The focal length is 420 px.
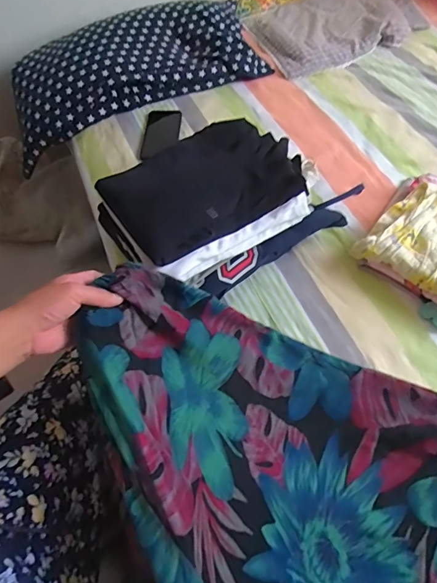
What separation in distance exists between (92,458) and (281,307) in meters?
0.35

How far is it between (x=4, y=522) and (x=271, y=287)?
46.4cm

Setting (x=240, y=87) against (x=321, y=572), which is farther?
(x=240, y=87)

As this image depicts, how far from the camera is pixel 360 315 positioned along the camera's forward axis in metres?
0.67

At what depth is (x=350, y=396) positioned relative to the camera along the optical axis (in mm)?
584

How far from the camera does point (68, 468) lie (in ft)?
1.83

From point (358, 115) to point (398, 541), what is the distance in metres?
0.81

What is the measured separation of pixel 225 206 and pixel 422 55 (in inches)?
31.10

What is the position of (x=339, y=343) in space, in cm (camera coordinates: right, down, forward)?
(18.6, 7.7, 65.2)

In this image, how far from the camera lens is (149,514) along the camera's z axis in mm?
454

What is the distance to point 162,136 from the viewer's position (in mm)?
1016

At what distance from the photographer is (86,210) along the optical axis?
4.273 feet

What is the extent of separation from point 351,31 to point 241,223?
790 mm

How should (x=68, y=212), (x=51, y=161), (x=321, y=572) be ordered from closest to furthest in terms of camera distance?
(x=321, y=572), (x=51, y=161), (x=68, y=212)

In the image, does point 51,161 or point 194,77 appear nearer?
point 194,77

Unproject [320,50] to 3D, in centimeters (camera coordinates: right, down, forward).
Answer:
(26.8, -63.2, 103.5)

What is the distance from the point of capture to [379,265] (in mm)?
683

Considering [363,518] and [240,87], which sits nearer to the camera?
[363,518]

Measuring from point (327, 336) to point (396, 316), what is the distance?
113 mm

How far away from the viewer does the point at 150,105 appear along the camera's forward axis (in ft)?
3.22

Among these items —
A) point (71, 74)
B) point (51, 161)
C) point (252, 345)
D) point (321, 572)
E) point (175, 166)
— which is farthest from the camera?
point (51, 161)

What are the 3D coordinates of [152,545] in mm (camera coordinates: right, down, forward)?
(-63, 247, 448)

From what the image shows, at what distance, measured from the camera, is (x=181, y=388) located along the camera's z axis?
0.53 meters
